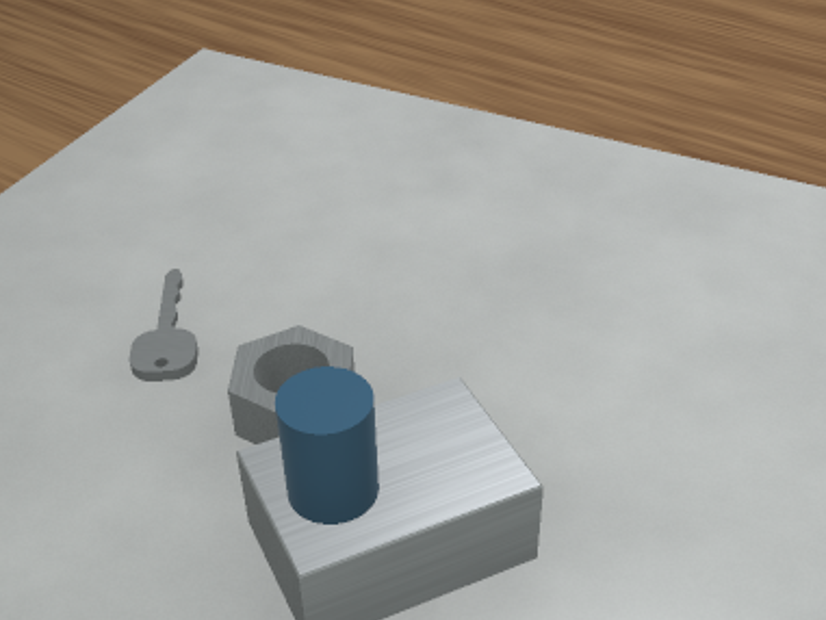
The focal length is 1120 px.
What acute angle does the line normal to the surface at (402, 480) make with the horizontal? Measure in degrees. 90
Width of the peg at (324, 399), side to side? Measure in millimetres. 21
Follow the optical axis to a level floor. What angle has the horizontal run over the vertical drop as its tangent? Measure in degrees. 52
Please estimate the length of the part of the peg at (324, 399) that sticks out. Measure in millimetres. 28
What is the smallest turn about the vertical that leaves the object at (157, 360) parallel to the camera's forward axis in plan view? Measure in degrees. 3
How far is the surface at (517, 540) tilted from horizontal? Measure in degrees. 90
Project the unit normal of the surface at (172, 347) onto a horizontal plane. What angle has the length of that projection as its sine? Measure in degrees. 1
